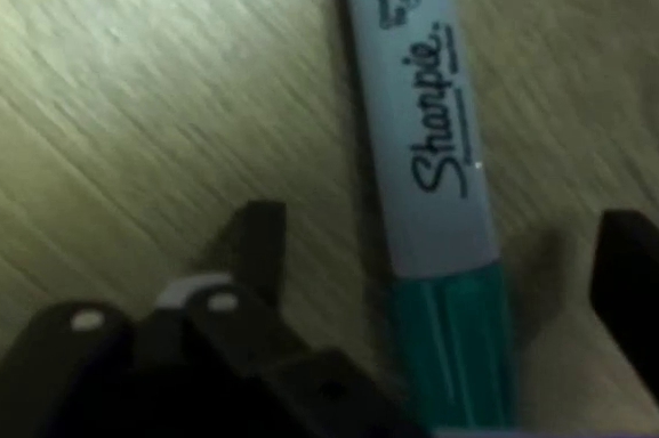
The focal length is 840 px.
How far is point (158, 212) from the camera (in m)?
0.167
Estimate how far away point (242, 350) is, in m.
0.108
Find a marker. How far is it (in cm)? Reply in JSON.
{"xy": [451, 294], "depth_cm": 16.7}
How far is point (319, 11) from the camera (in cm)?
16.8
